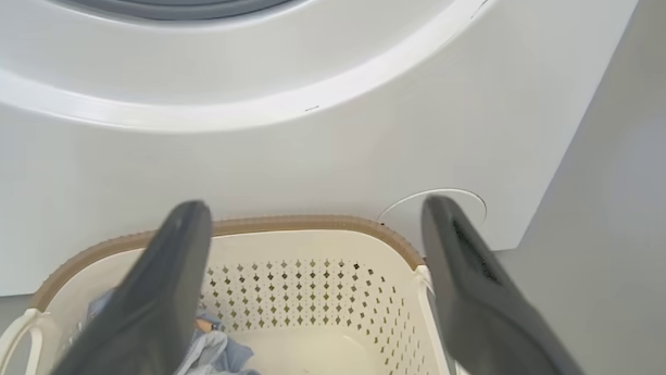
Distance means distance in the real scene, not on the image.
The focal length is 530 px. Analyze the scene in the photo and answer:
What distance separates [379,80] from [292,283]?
0.203m

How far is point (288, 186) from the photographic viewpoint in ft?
1.386

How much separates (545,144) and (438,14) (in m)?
0.163

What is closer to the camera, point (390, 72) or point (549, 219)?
point (390, 72)

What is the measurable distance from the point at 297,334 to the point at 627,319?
304 millimetres

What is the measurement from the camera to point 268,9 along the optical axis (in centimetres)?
32.2

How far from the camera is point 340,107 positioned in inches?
14.24

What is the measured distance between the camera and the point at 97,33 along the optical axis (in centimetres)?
31.5

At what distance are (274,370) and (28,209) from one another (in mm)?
242

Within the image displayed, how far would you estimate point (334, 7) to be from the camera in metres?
0.322

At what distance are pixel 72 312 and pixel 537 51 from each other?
14.67 inches

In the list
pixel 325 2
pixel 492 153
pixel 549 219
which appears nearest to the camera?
pixel 325 2

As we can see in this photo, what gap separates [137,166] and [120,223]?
7.0 cm

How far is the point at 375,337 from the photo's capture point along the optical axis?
1.627 ft

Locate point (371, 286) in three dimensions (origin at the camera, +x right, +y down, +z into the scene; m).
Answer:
(0.033, 0.083, 0.461)

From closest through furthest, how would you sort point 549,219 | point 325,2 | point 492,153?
point 325,2, point 492,153, point 549,219

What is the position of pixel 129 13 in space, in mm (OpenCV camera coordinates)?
(-122, -104, 307)

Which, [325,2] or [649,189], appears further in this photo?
[649,189]

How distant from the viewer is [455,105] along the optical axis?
14.89 inches

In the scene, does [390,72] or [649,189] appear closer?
[390,72]

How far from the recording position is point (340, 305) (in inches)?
19.43

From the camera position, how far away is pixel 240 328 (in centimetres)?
49.5

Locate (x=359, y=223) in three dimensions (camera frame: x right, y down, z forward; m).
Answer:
(0.021, 0.028, 0.415)
